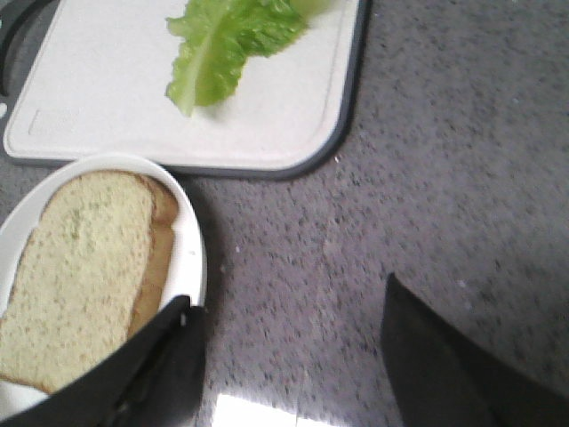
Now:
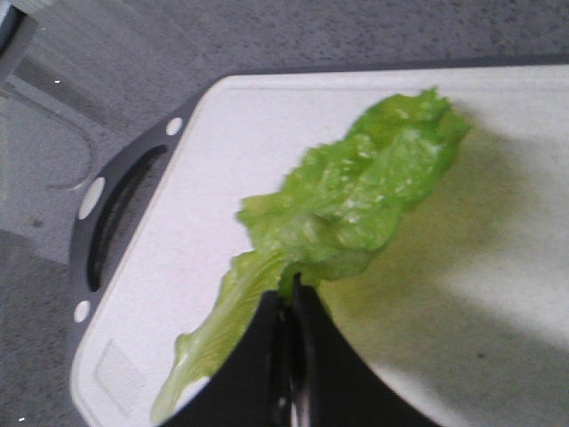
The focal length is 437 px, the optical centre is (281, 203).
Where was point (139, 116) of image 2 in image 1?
out of view
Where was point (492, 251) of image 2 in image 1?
out of view
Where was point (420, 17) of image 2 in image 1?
out of view
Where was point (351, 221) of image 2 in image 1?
out of view
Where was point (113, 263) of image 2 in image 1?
[24, 72]
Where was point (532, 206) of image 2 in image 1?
out of view
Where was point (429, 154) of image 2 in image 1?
out of view
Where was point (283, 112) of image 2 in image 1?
out of view
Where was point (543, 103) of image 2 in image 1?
out of view
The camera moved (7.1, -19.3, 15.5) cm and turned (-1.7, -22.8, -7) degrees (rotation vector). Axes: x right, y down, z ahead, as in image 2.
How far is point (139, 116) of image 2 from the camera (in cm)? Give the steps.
Same point in image 1: out of view, so can't triangulate
Estimated depth ≈ 39.0 cm
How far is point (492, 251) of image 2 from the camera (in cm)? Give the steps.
Same point in image 1: out of view, so can't triangulate
Estimated depth ≈ 15.2 cm
